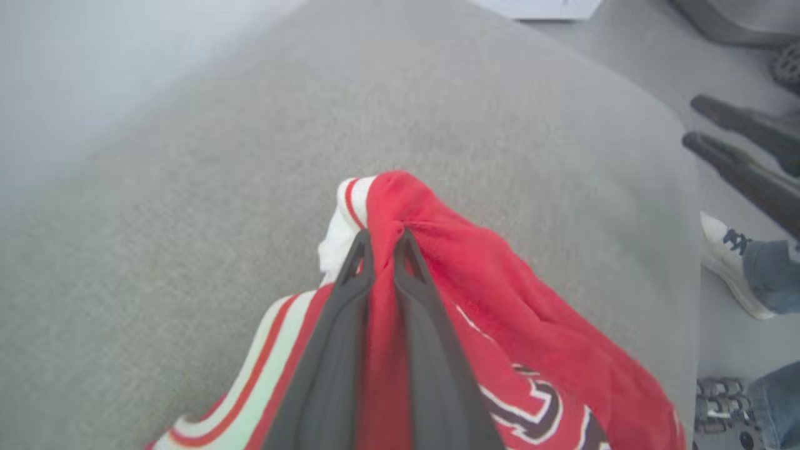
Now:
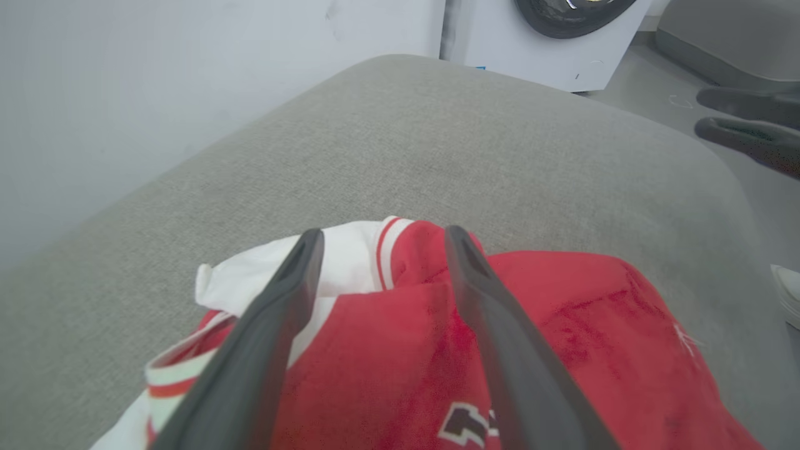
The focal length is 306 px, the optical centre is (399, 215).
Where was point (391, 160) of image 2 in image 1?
[392, 128]
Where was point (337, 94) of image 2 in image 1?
[325, 33]
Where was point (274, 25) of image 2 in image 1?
out of view
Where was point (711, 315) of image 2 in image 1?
[648, 286]
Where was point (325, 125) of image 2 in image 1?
[317, 78]
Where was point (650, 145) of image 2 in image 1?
[630, 119]
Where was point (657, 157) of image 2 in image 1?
[634, 132]
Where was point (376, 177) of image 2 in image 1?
[379, 150]
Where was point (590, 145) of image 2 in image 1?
[579, 117]
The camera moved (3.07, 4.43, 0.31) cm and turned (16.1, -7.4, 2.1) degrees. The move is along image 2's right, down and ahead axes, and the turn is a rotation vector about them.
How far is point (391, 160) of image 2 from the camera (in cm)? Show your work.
In image 1: (392, 128)
Lens distortion: small
Corrected for the turn = (392, 128) rotated by (-16.1, 7.4, -2.1) degrees = (430, 216)
Parallax in y = 216 - 160 = 56 px
Pixels from centre = 216 - 215 = 1 px
Depth = (focal length * move down - pixels from centre * move ahead) / parallax = (306 * 4.43 - 1 * 0.31) / 56 = (1355.58 - 0.31) / 56 = 1355.27 / 56 = 24.2 cm
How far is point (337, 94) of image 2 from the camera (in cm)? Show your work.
In image 1: (325, 33)
Lens distortion: small
Corrected for the turn = (325, 33) rotated by (-16.1, 7.4, -2.1) degrees = (367, 139)
Parallax in y = 139 - 94 = 45 px
Pixels from centre = 139 - 215 = -76 px
Depth = (focal length * move down - pixels from centre * move ahead) / parallax = (306 * 4.43 - (-76) * 0.31) / 45 = (1355.58 - (-23.56)) / 45 = 1379.14 / 45 = 30.6 cm
